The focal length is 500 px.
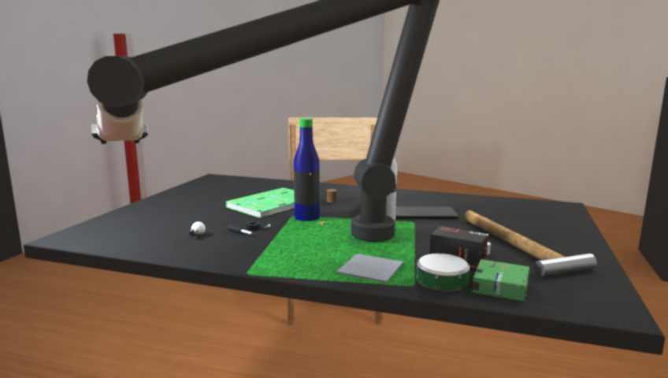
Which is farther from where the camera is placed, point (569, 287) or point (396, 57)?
point (396, 57)

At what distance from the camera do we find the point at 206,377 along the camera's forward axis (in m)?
1.792

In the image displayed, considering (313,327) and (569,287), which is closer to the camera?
(569,287)

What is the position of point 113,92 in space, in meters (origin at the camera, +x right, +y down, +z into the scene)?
(-0.307, -0.134, 0.692)

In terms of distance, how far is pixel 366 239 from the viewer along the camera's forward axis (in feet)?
3.315

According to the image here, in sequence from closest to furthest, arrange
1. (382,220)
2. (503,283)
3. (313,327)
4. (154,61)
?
(154,61) < (503,283) < (382,220) < (313,327)

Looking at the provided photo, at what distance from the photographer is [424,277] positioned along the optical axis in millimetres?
800

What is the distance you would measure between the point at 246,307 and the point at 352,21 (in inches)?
67.76

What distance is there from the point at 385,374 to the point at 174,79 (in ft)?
4.676

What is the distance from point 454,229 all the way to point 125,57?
61.9cm

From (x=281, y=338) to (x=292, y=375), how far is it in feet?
0.848

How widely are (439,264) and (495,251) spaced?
0.206 meters

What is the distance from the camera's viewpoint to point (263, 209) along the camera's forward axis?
1.188 m

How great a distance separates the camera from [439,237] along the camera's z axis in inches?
35.07

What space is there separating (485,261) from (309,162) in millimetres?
446

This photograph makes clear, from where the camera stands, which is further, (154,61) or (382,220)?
(382,220)

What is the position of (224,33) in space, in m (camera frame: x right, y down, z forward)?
(-0.168, -0.239, 0.765)

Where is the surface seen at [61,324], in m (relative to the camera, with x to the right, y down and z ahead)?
(-1.173, 0.585, 2.147)

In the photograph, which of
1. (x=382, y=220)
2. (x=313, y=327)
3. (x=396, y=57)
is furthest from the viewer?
(x=313, y=327)

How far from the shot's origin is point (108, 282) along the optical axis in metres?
2.563

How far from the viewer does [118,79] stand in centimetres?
68.9

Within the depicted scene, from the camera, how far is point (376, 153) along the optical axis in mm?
989

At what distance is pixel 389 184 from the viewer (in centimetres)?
99.2
